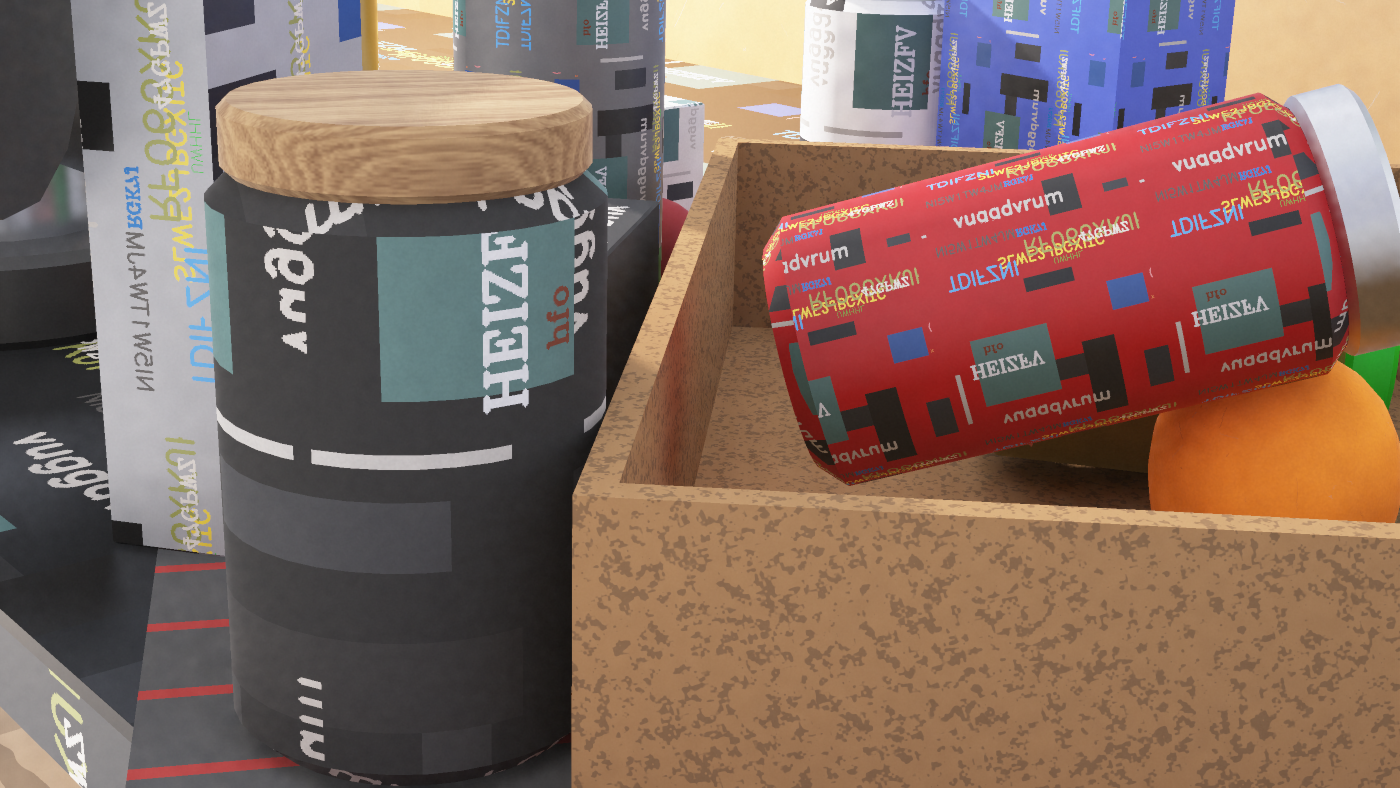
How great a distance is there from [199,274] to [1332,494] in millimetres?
289

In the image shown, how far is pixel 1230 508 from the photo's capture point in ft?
1.499

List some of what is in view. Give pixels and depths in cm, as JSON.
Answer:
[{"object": "jar", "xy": [1087, 283], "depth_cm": 42.2}]

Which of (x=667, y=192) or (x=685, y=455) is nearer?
(x=685, y=455)

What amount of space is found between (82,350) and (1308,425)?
0.442 meters

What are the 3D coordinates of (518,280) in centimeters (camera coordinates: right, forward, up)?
(-3.5, 36.3, 2.2)

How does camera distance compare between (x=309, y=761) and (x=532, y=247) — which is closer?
(x=532, y=247)

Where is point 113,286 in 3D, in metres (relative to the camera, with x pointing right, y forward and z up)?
(-0.154, 0.489, 0.028)

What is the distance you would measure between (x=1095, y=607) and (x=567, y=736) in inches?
5.07

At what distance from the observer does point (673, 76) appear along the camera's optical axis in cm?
136.7

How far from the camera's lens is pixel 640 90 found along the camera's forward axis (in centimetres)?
65.4

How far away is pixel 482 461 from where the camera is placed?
1.213ft

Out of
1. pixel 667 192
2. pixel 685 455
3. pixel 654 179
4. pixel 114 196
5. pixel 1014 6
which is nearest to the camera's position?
pixel 114 196

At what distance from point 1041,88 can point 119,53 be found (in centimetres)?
39.0

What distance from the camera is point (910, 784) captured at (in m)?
0.363

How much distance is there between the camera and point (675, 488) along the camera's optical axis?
1.165ft

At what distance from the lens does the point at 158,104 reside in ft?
1.543

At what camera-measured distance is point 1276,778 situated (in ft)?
1.169
